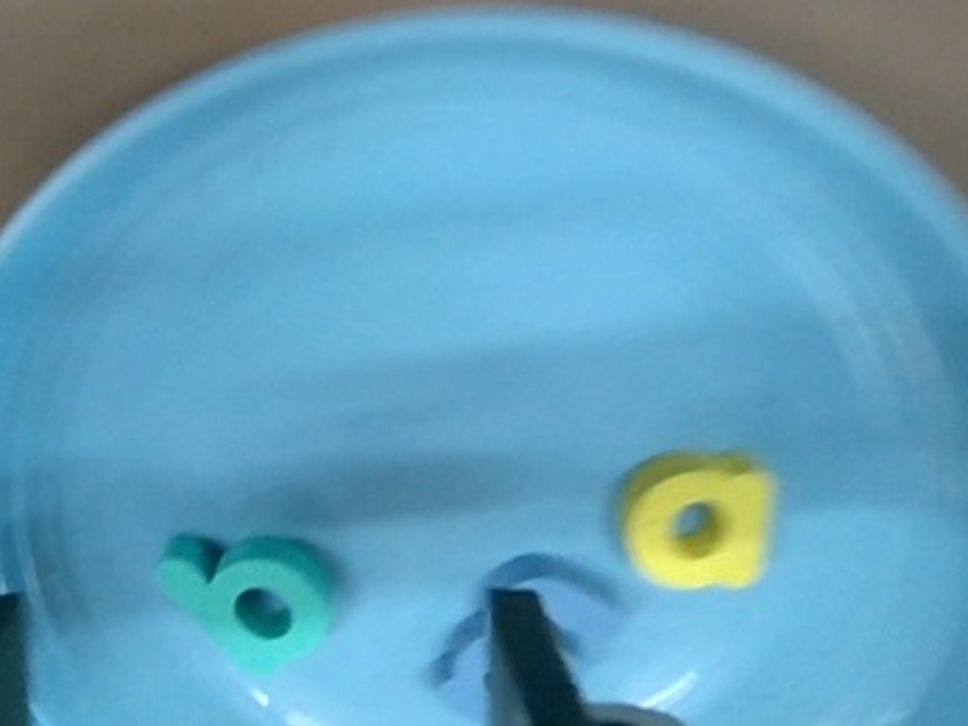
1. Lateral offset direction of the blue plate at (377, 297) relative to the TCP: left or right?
Right.
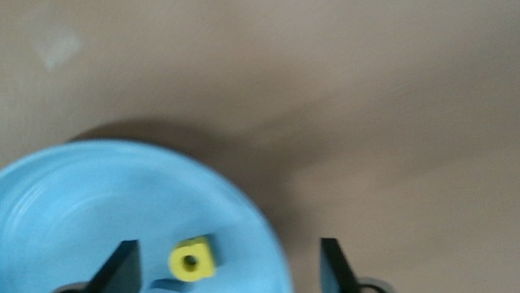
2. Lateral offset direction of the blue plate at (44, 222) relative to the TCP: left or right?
Left.
